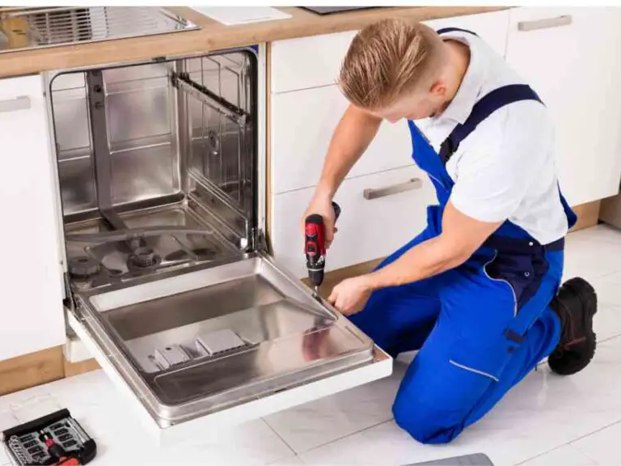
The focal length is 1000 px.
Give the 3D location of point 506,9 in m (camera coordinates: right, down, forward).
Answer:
(0.48, -0.55, 2.44)

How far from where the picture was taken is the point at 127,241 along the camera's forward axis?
97.2 inches

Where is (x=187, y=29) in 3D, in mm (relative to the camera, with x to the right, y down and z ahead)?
(-253, -421, 2060)

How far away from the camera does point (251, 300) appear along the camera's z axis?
2.23 meters

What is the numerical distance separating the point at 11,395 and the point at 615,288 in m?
1.60

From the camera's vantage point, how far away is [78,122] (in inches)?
98.5

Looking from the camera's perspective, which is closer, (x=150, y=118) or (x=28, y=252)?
(x=28, y=252)

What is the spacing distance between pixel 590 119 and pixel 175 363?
1489mm

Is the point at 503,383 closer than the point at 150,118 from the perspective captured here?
Yes

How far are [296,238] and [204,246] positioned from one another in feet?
0.84

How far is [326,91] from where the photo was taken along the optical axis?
225 cm

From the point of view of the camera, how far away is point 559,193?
6.92ft

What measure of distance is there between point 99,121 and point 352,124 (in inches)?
27.4

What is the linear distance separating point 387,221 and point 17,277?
36.6 inches

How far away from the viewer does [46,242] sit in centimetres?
205

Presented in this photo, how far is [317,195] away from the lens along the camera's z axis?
7.25 ft

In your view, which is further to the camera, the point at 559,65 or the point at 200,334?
the point at 559,65

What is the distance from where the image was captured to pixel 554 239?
6.87 feet

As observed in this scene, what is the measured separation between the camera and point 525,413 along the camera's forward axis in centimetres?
220

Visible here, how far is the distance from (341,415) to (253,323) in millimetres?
284

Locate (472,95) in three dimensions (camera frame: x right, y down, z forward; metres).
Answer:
(0.31, -0.26, 1.88)
